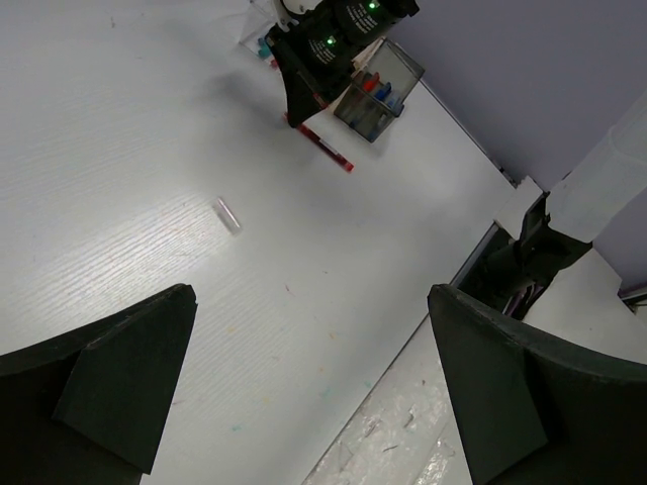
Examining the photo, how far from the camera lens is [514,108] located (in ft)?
2.359

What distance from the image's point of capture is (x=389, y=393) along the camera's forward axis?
1.372 ft

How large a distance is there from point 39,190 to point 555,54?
742 millimetres

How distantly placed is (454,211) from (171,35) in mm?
457

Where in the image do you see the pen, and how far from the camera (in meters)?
(333, 152), 0.532 meters

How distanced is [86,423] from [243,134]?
1.409 ft

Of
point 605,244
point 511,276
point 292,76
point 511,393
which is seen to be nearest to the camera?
point 511,393

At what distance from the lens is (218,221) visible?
409 mm

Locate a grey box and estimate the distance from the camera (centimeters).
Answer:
(403,69), 63.9 centimeters

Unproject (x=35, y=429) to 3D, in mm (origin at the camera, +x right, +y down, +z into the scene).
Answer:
(-52, 33, 70)

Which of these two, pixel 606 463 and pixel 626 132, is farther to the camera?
pixel 626 132

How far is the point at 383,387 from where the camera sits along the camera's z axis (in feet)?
1.371

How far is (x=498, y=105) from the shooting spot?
2.399 ft

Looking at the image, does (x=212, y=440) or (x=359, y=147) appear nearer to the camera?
(x=212, y=440)

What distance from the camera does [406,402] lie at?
0.423 m

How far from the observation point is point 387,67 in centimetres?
64.6

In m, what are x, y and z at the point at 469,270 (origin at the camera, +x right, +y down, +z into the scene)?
(0.204, 0.031, 0.562)

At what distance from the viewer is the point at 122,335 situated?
3.88 inches

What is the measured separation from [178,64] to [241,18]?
15.0 cm
